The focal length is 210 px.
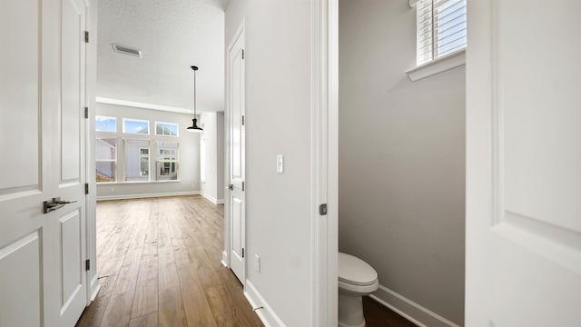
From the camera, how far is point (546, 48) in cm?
32

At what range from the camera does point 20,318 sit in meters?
0.94

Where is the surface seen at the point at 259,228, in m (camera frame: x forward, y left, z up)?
(1.68, 0.25, -0.51)

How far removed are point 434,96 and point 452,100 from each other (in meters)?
0.12

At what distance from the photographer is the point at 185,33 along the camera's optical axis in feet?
9.00

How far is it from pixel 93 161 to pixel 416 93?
276cm

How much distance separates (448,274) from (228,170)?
6.78 feet

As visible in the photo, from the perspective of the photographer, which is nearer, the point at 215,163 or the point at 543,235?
the point at 543,235

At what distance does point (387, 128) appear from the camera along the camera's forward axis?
1.77 metres

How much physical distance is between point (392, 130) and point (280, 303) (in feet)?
5.03

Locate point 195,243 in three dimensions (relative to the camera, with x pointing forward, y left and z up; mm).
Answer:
(3098, 1384, -1172)

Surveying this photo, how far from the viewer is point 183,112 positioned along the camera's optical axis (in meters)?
7.27

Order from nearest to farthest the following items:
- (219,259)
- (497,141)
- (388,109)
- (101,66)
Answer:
(497,141) < (388,109) < (219,259) < (101,66)

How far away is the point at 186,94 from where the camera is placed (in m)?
5.30

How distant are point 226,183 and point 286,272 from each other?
4.35 feet

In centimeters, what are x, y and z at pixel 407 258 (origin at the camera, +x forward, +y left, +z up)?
(162, -89, -73)

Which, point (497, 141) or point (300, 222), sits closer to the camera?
point (497, 141)

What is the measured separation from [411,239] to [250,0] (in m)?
2.31

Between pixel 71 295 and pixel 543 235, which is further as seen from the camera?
pixel 71 295

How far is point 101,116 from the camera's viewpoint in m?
6.20

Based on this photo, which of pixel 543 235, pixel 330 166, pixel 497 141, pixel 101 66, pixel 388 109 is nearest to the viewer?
pixel 543 235

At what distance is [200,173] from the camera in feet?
25.2

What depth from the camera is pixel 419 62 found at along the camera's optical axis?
157cm
